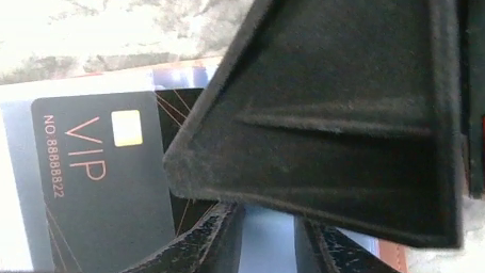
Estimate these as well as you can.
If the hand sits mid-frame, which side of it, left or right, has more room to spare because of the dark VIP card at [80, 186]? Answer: right
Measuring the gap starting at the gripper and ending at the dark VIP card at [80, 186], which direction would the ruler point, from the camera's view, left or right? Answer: left
